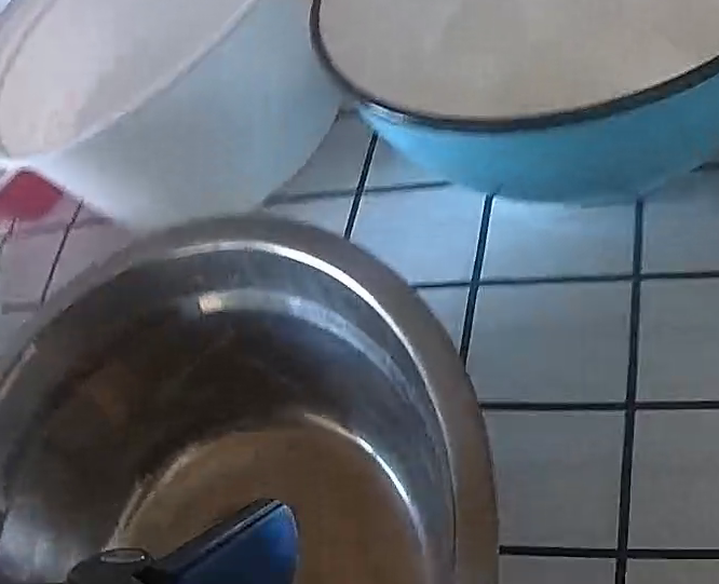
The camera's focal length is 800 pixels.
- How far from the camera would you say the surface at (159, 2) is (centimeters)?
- 32 centimeters
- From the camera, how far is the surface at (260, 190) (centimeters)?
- 28 centimeters
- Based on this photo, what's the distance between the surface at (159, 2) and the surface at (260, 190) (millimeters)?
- 105 millimeters
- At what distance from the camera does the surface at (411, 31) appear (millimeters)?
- 231 millimeters
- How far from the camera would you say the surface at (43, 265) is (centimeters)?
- 33 centimeters
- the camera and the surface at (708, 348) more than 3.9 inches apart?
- yes
